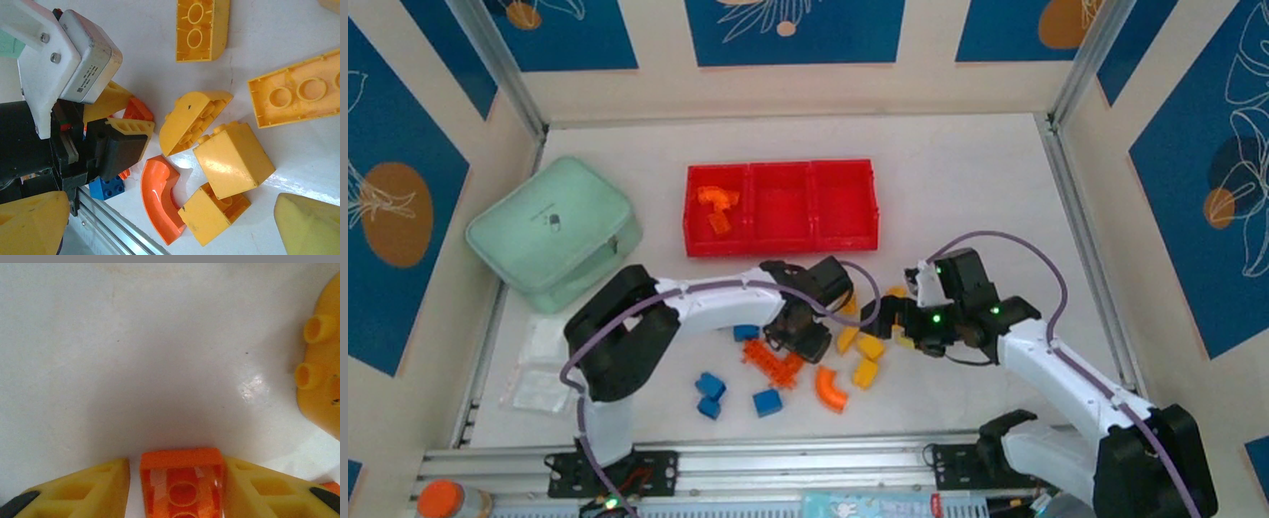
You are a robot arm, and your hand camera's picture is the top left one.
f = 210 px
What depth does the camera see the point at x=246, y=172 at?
Approx. 0.122 metres.

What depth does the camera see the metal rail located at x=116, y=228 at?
Approx. 0.321 metres.

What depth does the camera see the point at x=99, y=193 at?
Approx. 0.268 metres.

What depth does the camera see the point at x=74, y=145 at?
Approx. 0.156 metres.

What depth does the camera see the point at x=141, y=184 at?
Approx. 0.221 metres.

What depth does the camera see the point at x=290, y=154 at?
Approx. 0.132 metres.

